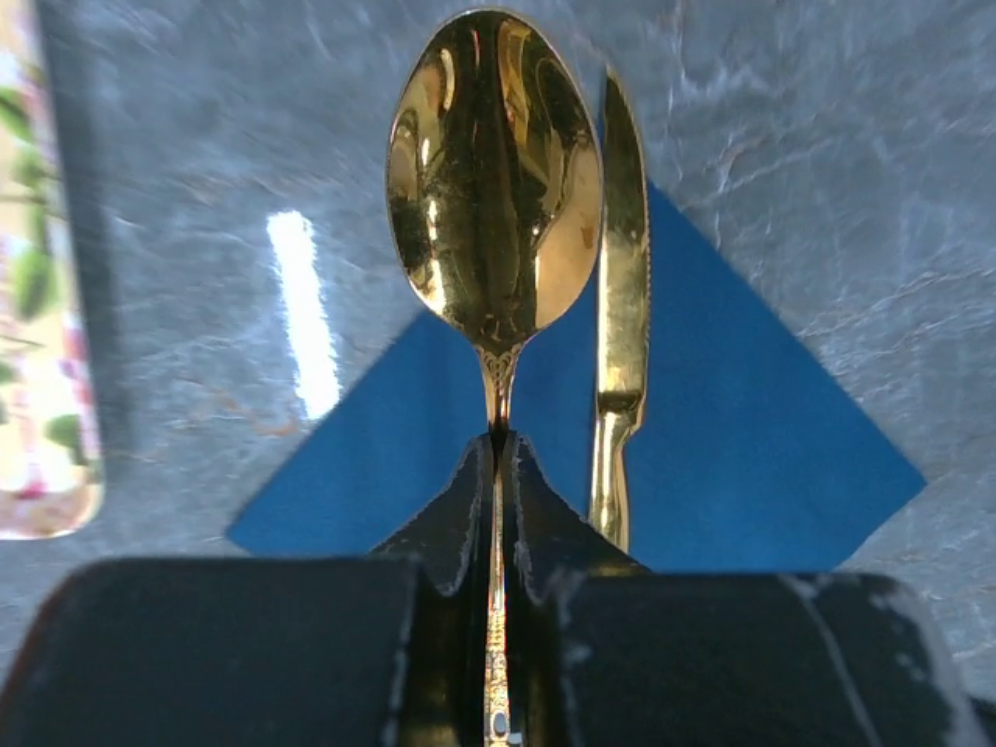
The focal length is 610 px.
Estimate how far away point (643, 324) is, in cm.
21.4
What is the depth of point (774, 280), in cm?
21.5
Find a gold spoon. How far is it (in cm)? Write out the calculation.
Pixel: (492, 156)
Edges: (394, 233), (598, 233)
Size in the image = 598 - 394 = 204 px
True size: about 4.3 cm
Depth = focal length * true size / size in the image = 610 * 4.3 / 204 = 12.9 cm
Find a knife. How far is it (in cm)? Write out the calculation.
Pixel: (624, 263)
Edges: (599, 309), (648, 310)
Size in the image = sqrt((648 - 599)^2 + (310 - 309)^2) = 49 px
True size: about 1.8 cm
Depth = focal length * true size / size in the image = 610 * 1.8 / 49 = 22.4 cm
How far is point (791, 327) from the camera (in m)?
0.221
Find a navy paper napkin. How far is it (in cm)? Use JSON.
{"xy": [763, 470], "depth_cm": 24.1}
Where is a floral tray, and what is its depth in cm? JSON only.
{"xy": [50, 447], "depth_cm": 21.2}
